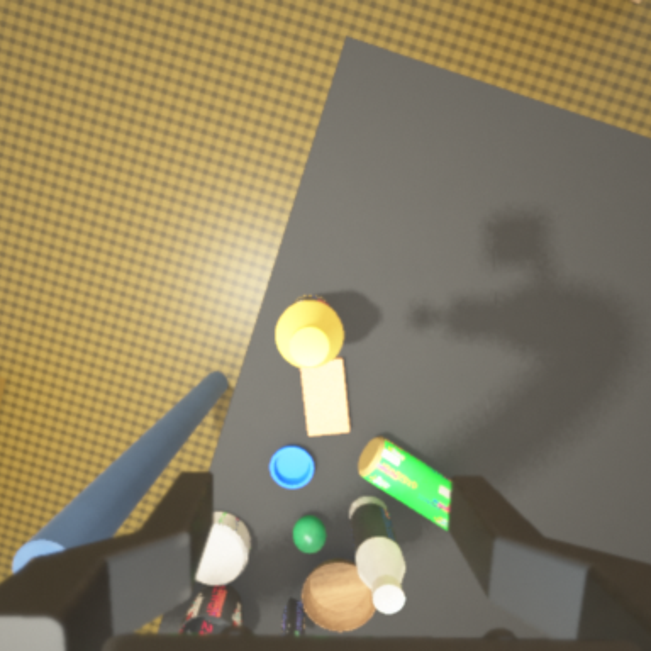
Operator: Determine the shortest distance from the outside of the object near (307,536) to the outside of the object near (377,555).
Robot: 33 mm
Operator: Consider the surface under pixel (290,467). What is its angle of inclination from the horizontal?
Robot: 1 deg
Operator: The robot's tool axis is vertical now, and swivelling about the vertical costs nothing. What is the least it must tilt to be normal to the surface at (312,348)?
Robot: 0 deg
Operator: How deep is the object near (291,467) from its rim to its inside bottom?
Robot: 13 mm
